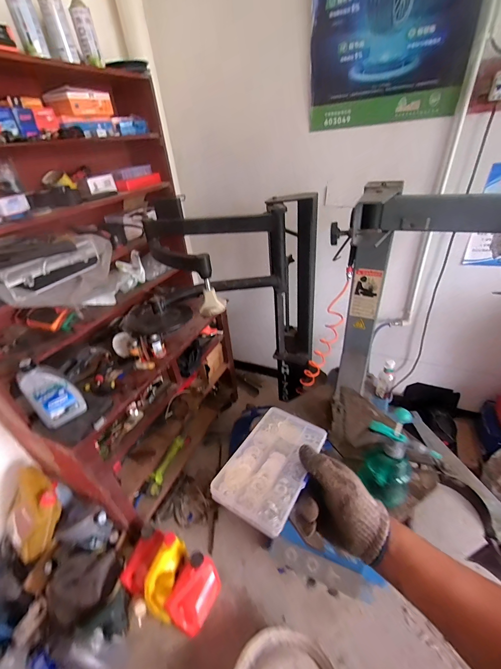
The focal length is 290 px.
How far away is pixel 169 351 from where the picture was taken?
1.342 m

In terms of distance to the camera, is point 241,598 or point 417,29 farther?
point 241,598

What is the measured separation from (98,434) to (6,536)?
2.247 feet

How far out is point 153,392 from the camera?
4.561 feet

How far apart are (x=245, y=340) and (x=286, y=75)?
153.9 cm

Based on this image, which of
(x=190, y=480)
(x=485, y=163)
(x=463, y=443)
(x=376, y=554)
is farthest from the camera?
(x=463, y=443)

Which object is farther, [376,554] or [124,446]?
[124,446]

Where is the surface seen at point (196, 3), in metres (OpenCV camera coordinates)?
(-0.248, -1.526, 1.341)

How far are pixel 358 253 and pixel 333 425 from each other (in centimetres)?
64.7

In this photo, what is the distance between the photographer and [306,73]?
124.4 centimetres

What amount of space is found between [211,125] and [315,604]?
2.494m

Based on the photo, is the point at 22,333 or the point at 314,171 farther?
the point at 314,171

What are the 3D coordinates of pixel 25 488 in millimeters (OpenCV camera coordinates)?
(-860, 587, 1110)

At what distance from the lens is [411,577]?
0.336 m

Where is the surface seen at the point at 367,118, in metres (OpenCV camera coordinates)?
(0.504, -0.930, 1.256)

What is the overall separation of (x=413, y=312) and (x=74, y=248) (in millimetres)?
1675

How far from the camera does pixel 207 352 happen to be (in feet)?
5.697

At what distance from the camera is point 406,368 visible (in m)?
1.883

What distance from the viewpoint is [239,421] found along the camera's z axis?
1644 millimetres

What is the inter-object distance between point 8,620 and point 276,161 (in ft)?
7.632

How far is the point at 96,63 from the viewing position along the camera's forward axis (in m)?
1.060

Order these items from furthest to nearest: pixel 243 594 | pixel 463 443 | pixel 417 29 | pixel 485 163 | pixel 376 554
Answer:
pixel 463 443
pixel 243 594
pixel 485 163
pixel 417 29
pixel 376 554

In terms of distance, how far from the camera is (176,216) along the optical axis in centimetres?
118.6
